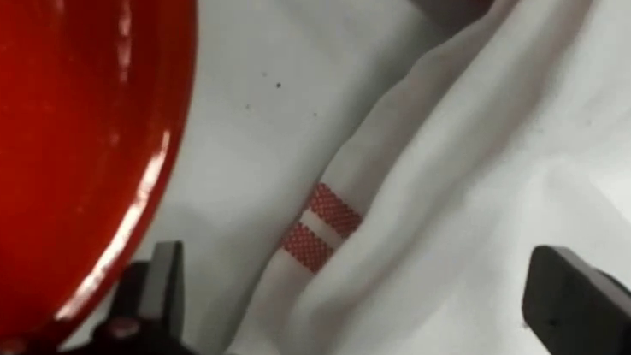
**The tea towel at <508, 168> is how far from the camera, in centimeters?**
roughly 16.9 centimeters

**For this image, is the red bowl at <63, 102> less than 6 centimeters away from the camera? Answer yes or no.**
no

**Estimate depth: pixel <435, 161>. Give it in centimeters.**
roughly 17.1 centimeters

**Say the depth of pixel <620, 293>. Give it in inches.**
roughly 5.6 inches

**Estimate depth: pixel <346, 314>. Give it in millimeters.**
roughly 167 millimeters

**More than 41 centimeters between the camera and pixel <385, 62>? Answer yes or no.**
no

